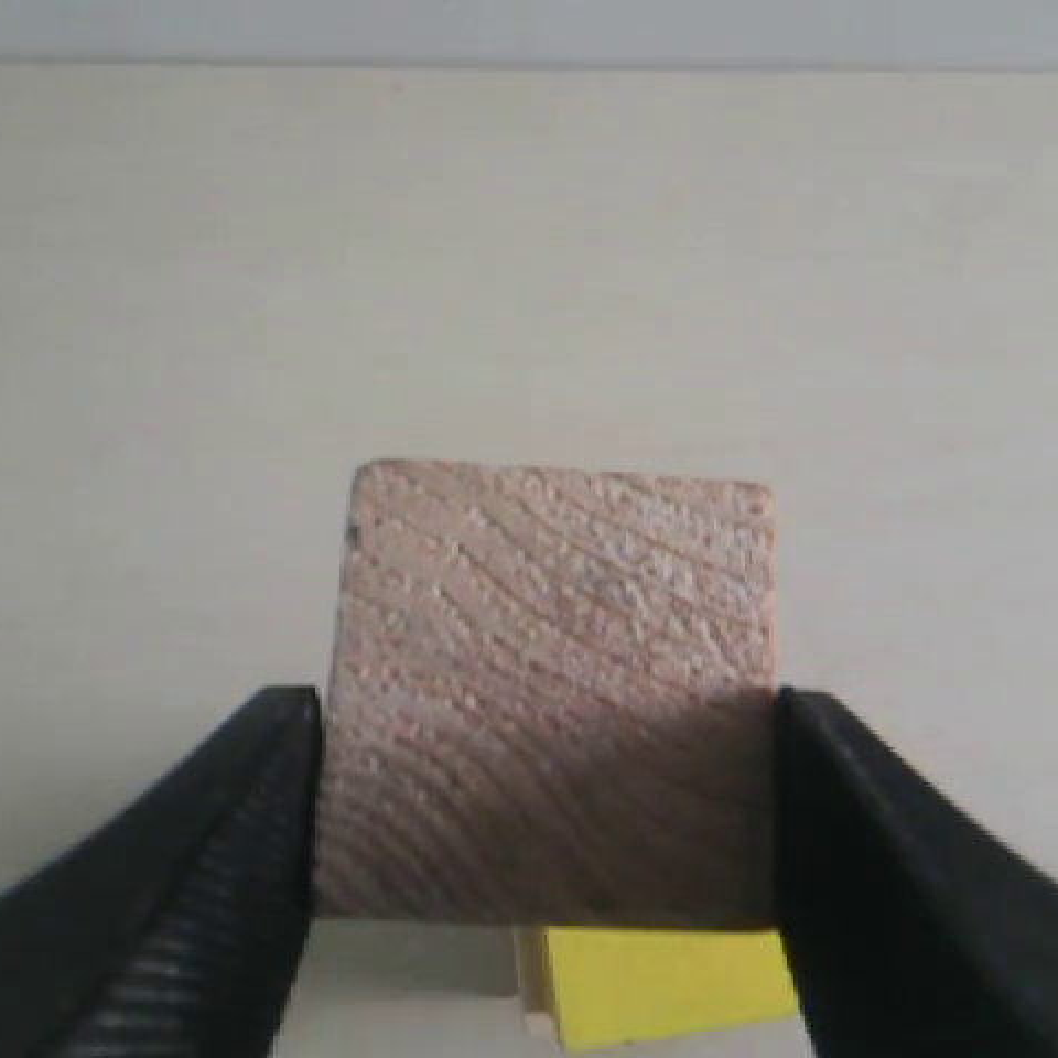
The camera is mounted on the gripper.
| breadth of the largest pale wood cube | 4.4 cm |
